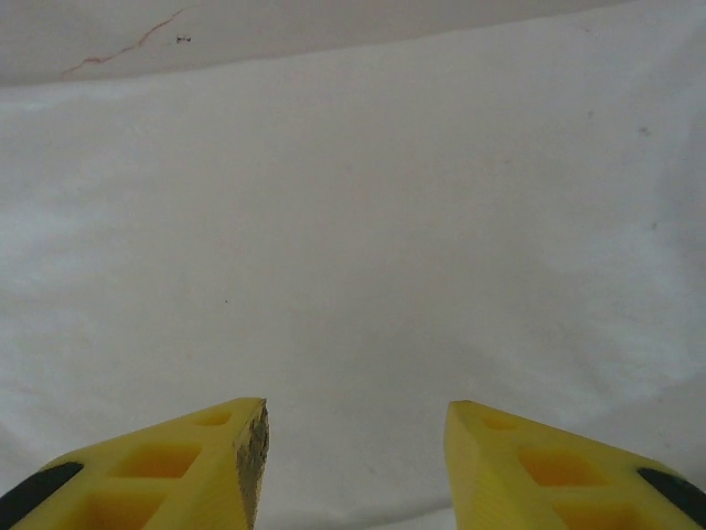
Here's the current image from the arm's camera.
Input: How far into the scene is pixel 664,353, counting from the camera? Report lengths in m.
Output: 0.16
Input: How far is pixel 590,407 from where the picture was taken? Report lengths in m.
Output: 0.17
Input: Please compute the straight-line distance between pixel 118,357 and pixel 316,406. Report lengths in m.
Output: 0.09
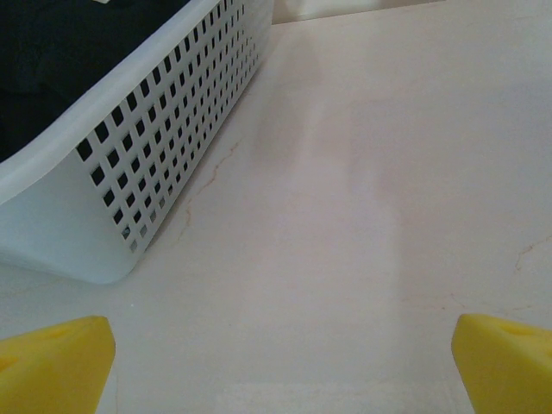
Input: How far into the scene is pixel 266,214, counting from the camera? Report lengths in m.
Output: 0.21
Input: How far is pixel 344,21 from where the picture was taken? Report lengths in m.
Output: 0.37
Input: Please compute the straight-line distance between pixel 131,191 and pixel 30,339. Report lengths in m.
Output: 0.09
